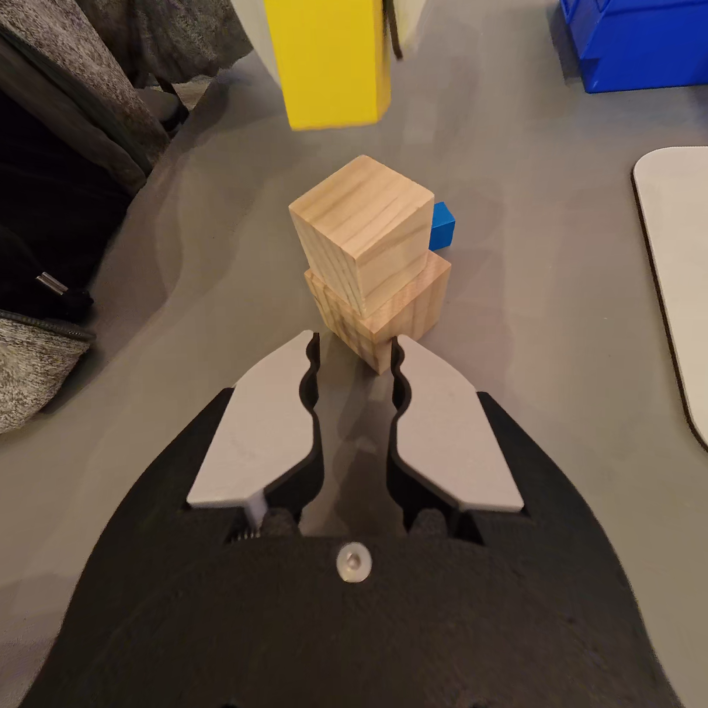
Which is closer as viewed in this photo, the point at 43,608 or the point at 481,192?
the point at 43,608

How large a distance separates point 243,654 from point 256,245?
0.780ft

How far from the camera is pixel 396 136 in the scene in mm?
266

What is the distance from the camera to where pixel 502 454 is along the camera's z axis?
0.074 metres

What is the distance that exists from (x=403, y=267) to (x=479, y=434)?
0.239 feet

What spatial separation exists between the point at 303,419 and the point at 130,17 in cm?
40.5

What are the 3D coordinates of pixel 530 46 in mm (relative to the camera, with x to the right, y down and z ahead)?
(177, -308, 298)

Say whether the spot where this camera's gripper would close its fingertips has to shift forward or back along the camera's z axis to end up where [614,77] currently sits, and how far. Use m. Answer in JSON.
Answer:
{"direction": "forward", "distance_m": 0.095}

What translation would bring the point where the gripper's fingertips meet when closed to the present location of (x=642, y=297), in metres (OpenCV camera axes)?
(0.166, -0.025, 0.027)

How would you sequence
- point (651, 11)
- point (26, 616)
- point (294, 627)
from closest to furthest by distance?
point (294, 627) → point (26, 616) → point (651, 11)

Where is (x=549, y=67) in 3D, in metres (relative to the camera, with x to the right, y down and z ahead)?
(0.183, -0.268, 0.278)

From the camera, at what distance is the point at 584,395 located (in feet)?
0.503

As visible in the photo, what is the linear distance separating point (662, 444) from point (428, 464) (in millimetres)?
145

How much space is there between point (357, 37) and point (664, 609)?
215 mm

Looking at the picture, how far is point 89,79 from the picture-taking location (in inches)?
9.30

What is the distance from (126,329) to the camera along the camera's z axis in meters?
0.213

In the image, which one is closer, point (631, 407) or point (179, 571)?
point (179, 571)

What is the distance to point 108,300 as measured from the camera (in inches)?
8.97

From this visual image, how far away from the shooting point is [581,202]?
0.677 feet

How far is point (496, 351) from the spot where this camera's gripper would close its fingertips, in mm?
85

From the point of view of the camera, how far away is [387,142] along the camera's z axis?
0.868 ft

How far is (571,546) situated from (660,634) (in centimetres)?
11.8

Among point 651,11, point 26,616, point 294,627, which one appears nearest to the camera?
point 294,627

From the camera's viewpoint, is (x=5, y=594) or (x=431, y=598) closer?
(x=431, y=598)

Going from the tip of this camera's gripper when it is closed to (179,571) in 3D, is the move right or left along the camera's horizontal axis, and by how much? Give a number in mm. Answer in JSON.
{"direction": "left", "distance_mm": 31}

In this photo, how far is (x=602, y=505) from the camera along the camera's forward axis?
0.436 feet

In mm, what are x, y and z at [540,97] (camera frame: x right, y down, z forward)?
(164, -225, 261)
